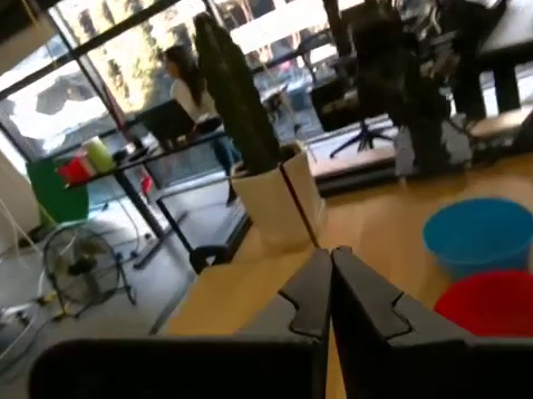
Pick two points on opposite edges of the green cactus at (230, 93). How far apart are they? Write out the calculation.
Physical size: about 6.3 cm
Edge pixels: (214, 100), (254, 84)
Size in the image = sqrt((254 - 214)^2 + (100 - 84)^2) = 43 px
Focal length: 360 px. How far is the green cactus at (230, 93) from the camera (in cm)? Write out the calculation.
Distance from the camera = focal length * physical size / size in the image = 360 * 6.3 / 43 = 52.7 cm
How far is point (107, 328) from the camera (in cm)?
220.3
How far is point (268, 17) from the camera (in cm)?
295.1
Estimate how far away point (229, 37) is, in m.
0.495
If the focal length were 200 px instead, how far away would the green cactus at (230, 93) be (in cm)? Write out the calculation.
Distance from the camera = focal length * physical size / size in the image = 200 * 6.3 / 43 = 29.3 cm
